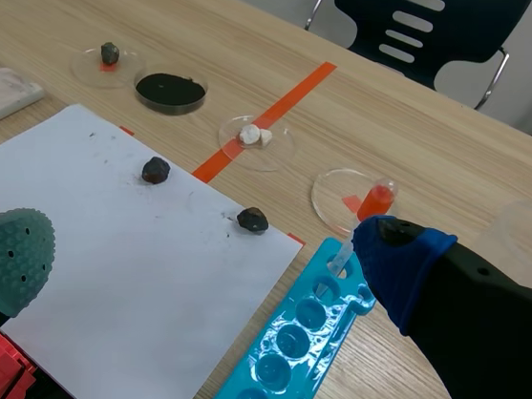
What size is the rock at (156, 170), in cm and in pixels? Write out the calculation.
Actual size ≈ 2.5 cm
Edges: (150, 183), (161, 160)
Size in pixels = √((161 − 150)² + (183 − 160)²) = 25 px
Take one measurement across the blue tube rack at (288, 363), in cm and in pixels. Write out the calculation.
Actual size ≈ 5.6 cm
Edges: (254, 339), (319, 385)
Size in pixels = √((319 − 254)² + (385 − 339)²) = 80 px
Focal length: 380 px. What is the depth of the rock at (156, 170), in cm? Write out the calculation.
Distance from the camera = focal length × actual size ÷ size in pixels = 380 × 2.5 ÷ 25 = 38.0 cm
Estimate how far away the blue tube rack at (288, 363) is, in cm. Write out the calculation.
Distance from the camera = focal length × actual size ÷ size in pixels = 380 × 5.6 ÷ 80 = 26.6 cm
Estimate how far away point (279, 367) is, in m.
0.26
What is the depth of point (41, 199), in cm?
34.1
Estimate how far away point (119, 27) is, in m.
0.54
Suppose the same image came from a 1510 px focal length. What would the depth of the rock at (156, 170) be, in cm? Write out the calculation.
Distance from the camera = focal length × actual size ÷ size in pixels = 1510 × 2.5 ÷ 25 = 151.0 cm
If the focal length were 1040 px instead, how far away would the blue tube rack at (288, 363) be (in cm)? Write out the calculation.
Distance from the camera = focal length × actual size ÷ size in pixels = 1040 × 5.6 ÷ 80 = 72.8 cm
